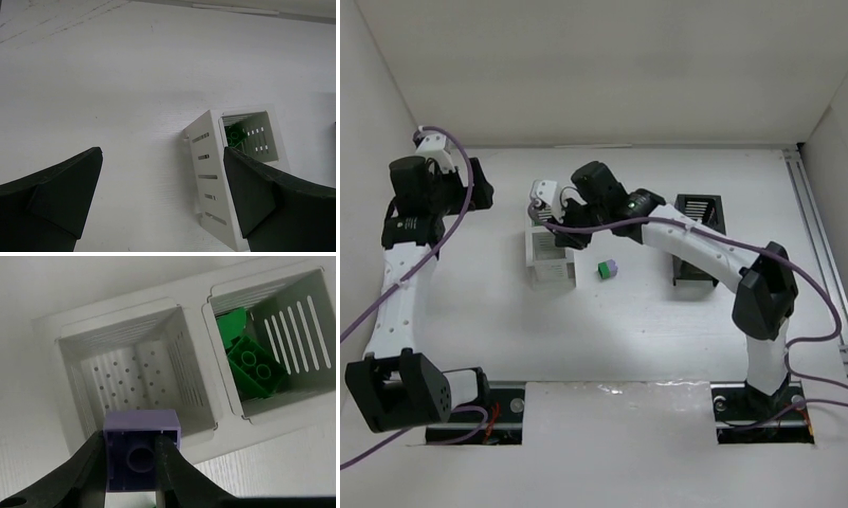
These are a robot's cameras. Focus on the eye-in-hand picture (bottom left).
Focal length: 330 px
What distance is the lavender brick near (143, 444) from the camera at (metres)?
0.133
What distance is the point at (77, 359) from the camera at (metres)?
0.257
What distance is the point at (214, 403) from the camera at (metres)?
0.195
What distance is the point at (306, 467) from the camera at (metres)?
0.339
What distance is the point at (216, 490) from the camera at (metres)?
0.082
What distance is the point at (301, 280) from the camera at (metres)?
0.228
